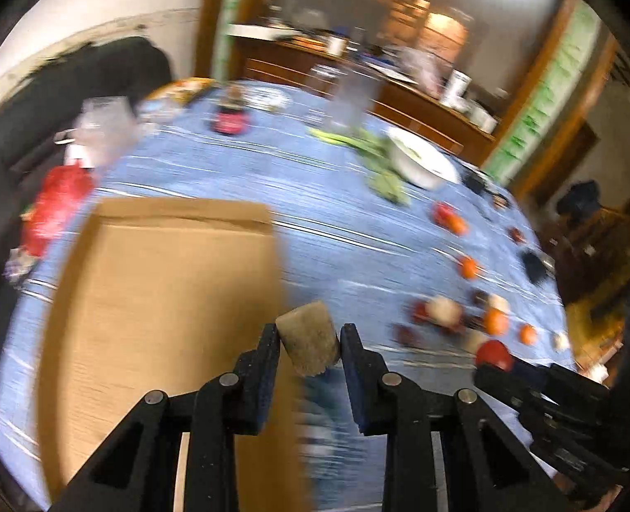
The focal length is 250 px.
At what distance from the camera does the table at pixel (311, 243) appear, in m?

0.281 m

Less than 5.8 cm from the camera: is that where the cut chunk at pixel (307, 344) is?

No

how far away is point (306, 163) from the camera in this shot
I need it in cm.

36.9 cm

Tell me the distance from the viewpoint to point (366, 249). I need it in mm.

297 mm

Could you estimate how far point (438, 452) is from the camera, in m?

0.172 m

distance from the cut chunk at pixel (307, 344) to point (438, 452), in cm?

20.8 cm

